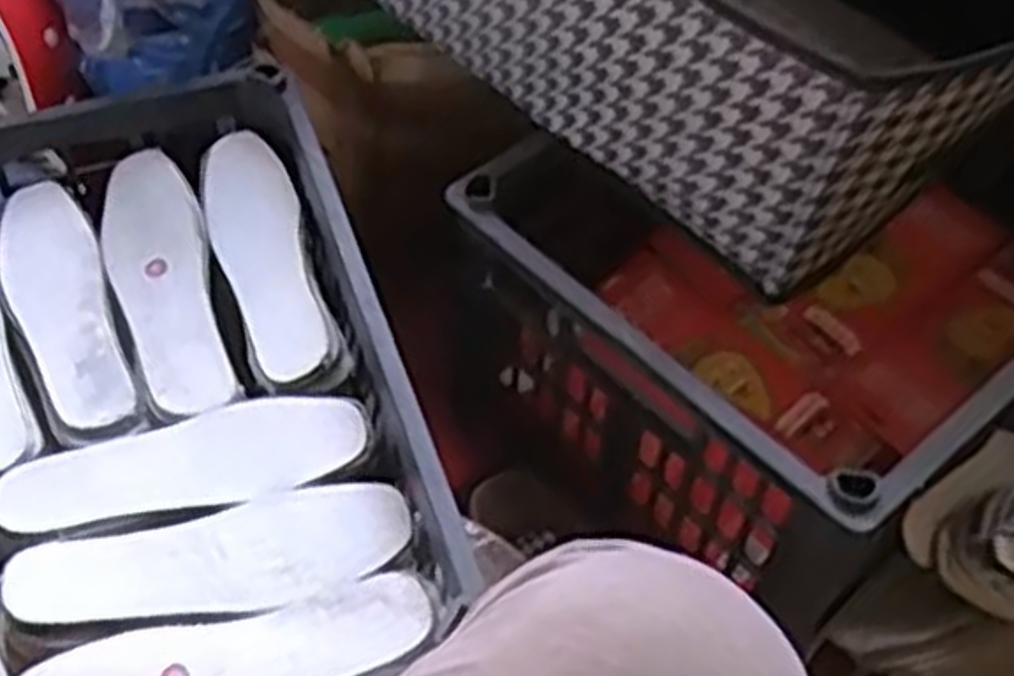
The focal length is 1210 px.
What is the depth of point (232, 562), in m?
0.678
